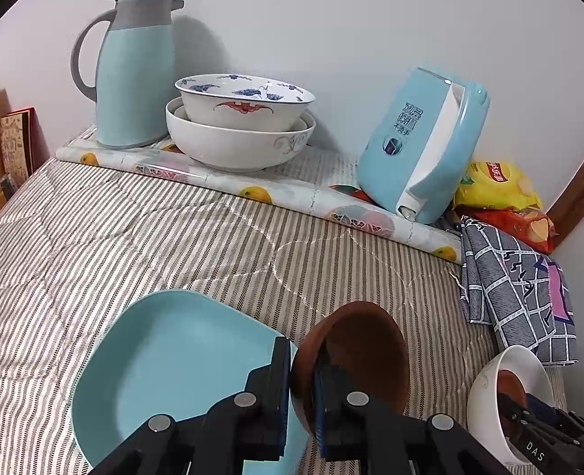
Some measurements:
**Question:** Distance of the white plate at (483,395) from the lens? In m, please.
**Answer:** Approx. 0.160 m.

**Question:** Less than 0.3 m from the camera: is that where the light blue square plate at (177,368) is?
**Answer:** Yes.

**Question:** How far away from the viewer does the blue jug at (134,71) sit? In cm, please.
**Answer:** Approx. 27.2 cm.

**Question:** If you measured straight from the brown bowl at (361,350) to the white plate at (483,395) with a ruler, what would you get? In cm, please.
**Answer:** Approx. 15.3 cm.

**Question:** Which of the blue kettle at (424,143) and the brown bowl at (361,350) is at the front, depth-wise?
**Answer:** The brown bowl.

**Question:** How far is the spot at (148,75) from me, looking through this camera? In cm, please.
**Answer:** Approx. 28.9 cm.

